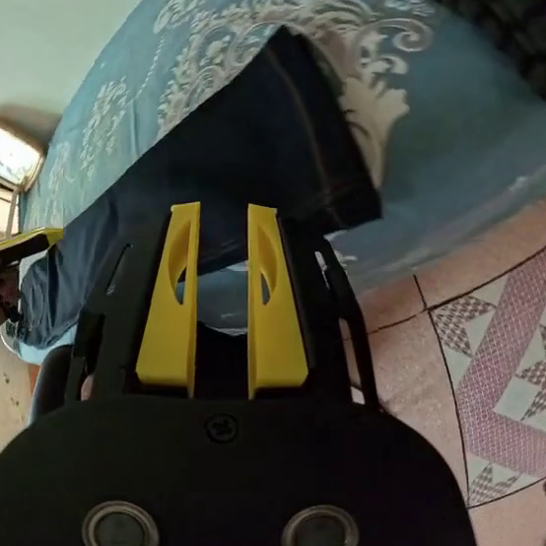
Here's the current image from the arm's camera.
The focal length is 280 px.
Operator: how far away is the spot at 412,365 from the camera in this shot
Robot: Somewhere near 931 mm.
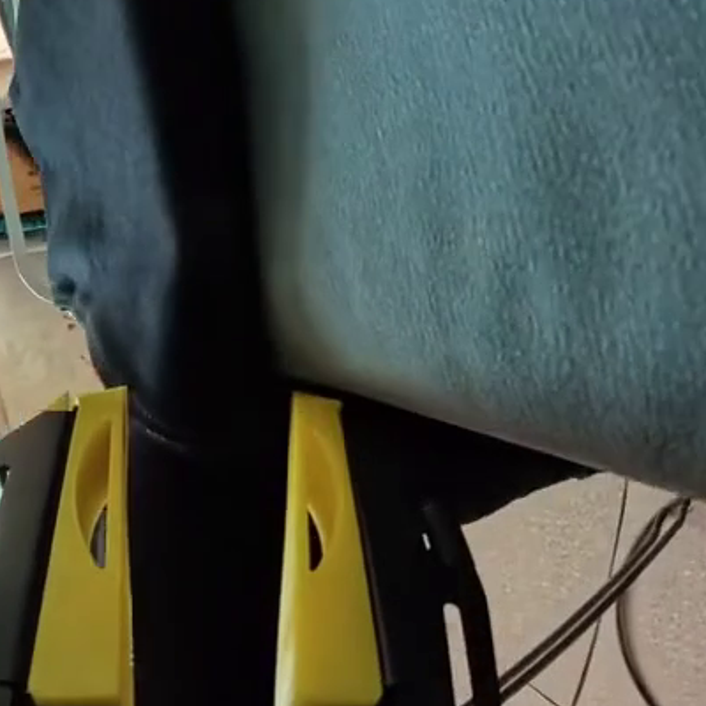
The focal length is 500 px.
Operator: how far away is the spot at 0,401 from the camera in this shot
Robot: Somewhere near 3554 mm.
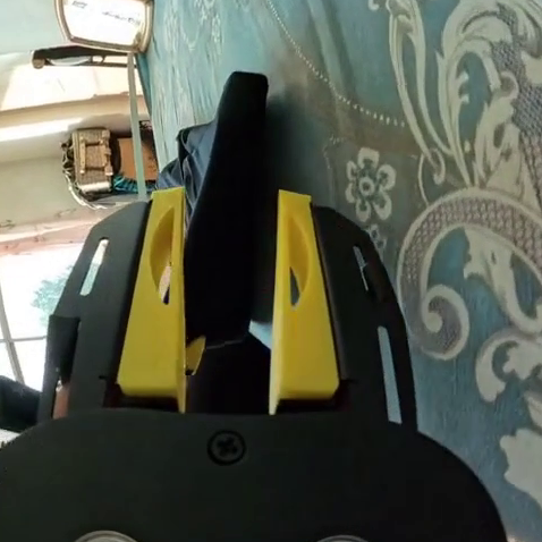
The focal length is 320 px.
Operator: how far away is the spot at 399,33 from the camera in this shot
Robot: Somewhere near 149 mm.
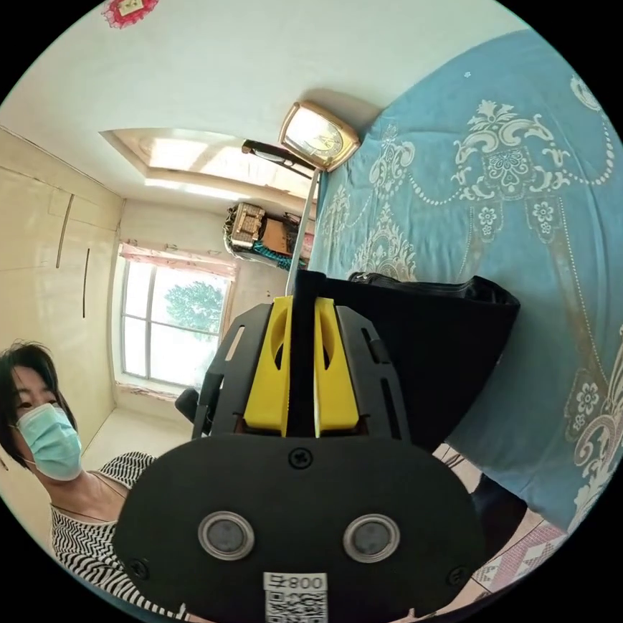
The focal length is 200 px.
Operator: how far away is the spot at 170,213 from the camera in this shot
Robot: Somewhere near 3292 mm.
